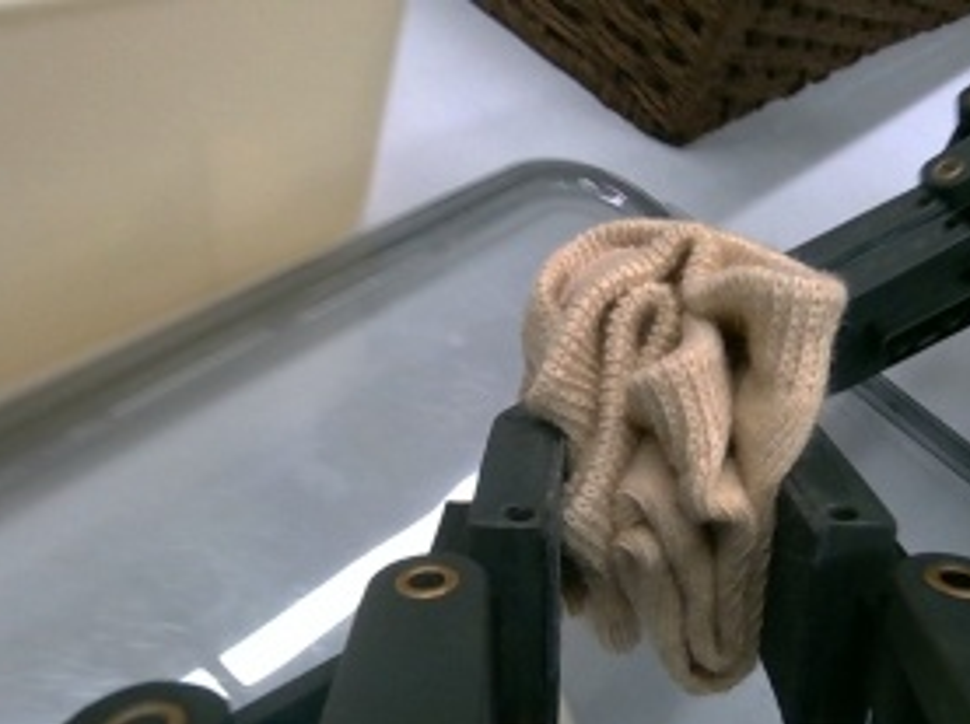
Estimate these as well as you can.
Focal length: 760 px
Question: Determine the physical width of the sock.
Answer: It measures about 1.2 inches.

Question: How far away does the sock sit from the point where this was shot?
Answer: The camera is 3.3 inches from the sock.

Question: Actual length of the sock, please.
Answer: I'd guess 2.0 inches.

Question: Camera-to-shiny metal tray range?
Answer: Roughly 5.1 inches from the viewpoint.

